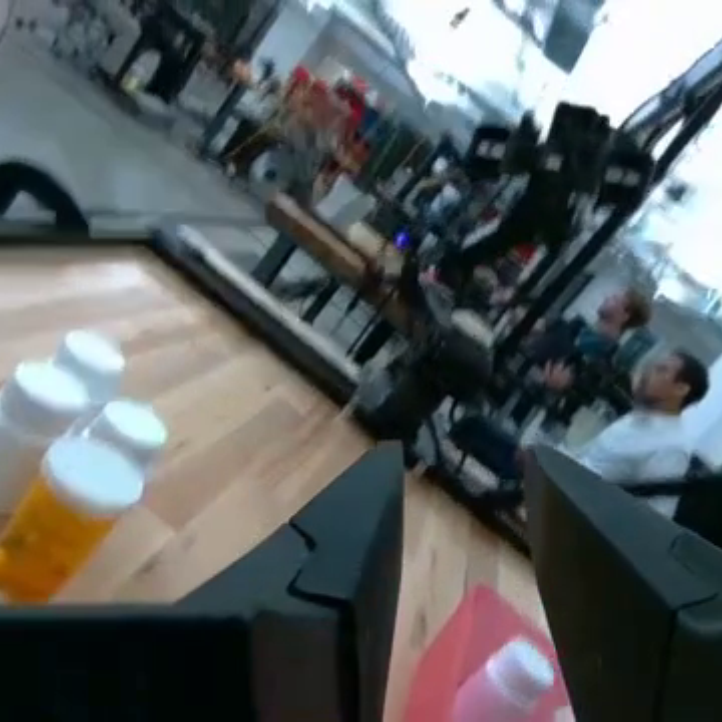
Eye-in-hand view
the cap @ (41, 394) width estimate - 3.4 centimeters
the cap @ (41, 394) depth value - 30.9 centimeters
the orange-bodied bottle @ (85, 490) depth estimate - 28.4 centimeters
